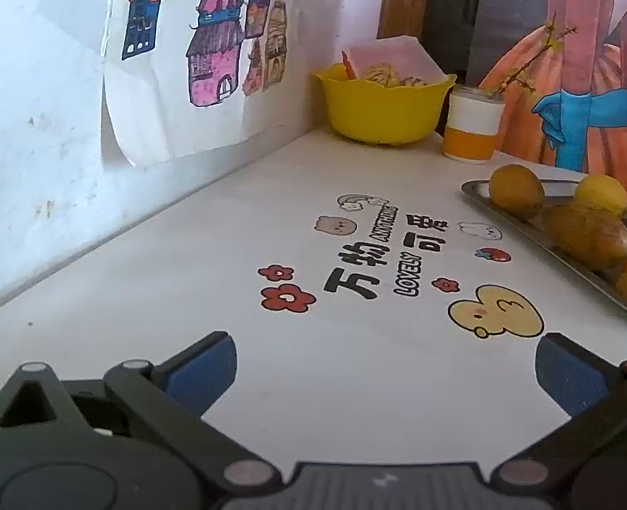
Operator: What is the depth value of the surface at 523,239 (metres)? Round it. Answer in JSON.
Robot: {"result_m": 0.39}
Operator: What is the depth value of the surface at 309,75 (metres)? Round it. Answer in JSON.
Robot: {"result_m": 0.67}
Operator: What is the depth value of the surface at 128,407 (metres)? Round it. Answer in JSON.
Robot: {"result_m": 0.08}
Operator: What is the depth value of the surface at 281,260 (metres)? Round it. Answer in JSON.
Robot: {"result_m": 0.31}
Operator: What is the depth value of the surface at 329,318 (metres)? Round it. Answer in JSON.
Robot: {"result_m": 0.25}
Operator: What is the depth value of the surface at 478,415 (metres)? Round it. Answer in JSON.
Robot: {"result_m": 0.19}
